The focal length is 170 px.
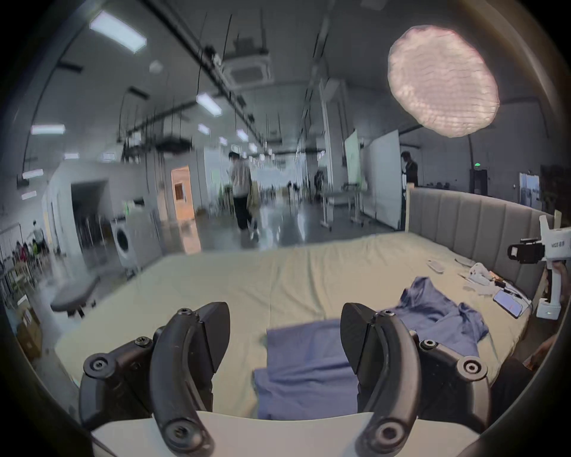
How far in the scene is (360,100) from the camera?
4.91 metres

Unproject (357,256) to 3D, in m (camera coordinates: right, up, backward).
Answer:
(0.398, -0.152, -0.883)

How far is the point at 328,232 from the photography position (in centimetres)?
309.2

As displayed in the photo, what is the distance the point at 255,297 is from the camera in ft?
2.02

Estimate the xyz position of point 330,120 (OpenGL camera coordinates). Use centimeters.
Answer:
(162.4, 393.9, -517.5)

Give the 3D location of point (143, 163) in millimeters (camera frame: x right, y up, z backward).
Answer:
(-6071, 2813, -5194)

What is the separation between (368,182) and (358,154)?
72.6 centimetres

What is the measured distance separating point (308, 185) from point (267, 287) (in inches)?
258.04

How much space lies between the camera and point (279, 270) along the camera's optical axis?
82.3 centimetres

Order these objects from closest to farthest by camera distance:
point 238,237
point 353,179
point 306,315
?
point 306,315, point 238,237, point 353,179

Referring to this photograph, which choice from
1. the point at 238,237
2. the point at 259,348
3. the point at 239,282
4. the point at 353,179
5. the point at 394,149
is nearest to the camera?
the point at 259,348

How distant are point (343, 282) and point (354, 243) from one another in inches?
19.03

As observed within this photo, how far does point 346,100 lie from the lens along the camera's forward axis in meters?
4.95

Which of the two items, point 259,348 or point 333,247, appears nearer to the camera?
point 259,348

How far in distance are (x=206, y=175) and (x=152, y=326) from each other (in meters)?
6.95

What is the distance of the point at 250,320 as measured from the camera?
49.4cm

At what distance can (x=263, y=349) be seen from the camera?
379 millimetres

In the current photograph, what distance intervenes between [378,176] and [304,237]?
6.758ft

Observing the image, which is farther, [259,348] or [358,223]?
[358,223]

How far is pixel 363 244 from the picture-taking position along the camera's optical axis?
41.12 inches

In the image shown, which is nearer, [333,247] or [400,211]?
[333,247]

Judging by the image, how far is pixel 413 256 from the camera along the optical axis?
0.76m

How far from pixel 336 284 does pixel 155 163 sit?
26.693 ft
